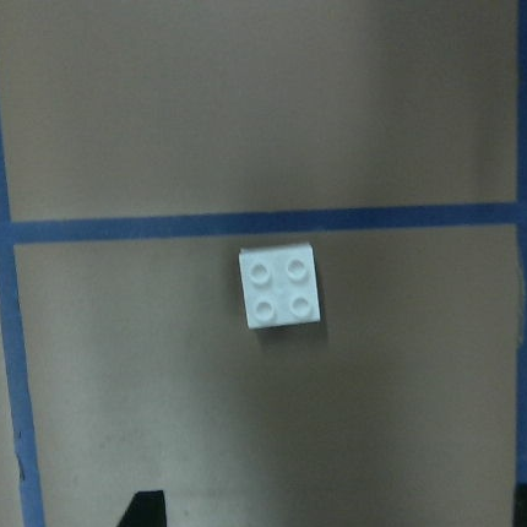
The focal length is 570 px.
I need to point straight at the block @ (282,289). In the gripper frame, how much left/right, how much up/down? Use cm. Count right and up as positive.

-1.7, 5.1

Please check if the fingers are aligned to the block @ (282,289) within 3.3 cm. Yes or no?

no

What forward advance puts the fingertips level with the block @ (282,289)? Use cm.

8.9

